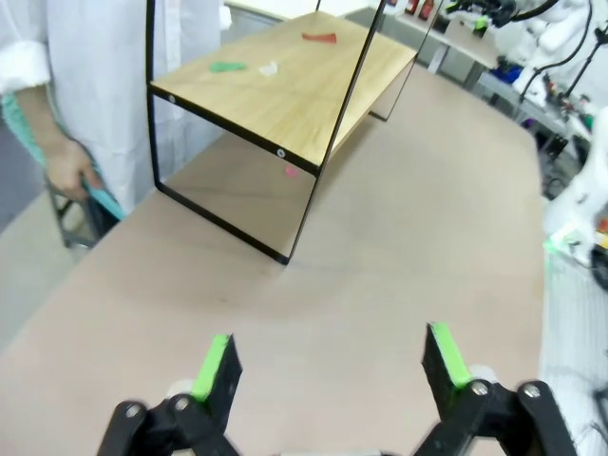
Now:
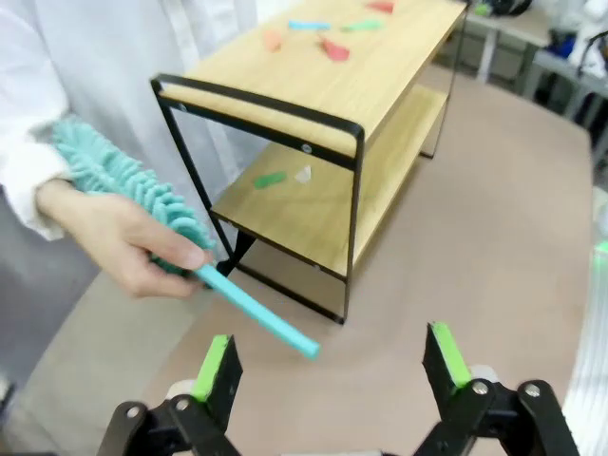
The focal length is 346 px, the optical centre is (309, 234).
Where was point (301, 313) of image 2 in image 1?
[234, 246]
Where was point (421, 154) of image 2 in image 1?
[373, 114]
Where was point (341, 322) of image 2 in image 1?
[284, 262]
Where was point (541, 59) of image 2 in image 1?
[486, 79]
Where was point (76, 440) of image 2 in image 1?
out of view
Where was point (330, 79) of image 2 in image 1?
out of view
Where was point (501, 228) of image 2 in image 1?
[457, 195]
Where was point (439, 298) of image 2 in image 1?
[398, 250]
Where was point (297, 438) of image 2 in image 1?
hidden
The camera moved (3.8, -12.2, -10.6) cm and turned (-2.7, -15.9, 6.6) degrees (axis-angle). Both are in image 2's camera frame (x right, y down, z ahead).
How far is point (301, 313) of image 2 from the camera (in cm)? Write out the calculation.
In image 1: (234, 246)
Lens distortion: small
With the camera's turn undone = (234, 246) rotated by (2.7, 15.9, -6.6) degrees = (332, 232)
Disparity in y = 232 - 313 = -81 px
Pixels from centre = 232 - 234 = -2 px
Depth = (focal length * move down - pixels from centre * move ahead) / disparity = (346 * (-12.2) - (-2) * (-10.6)) / (-81) = (-4221.2 - 21.2) / (-81) = -4242.4 / (-81) = 52.4 cm
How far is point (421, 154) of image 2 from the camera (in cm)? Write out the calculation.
In image 1: (373, 114)
Lens distortion: too large to triangulate
Estimated depth ≈ 69.2 cm
